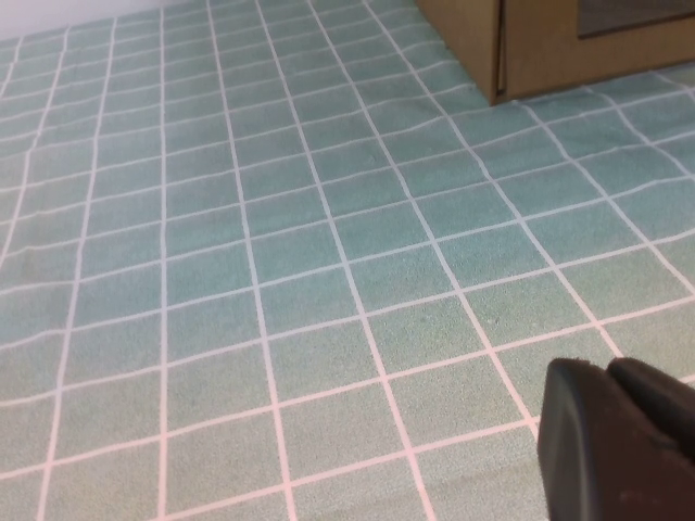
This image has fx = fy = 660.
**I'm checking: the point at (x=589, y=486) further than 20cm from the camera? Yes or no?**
no

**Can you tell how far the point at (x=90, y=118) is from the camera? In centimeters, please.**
50.8cm

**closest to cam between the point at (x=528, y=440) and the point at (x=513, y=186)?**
the point at (x=528, y=440)

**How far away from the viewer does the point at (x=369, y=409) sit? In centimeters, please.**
27.0cm

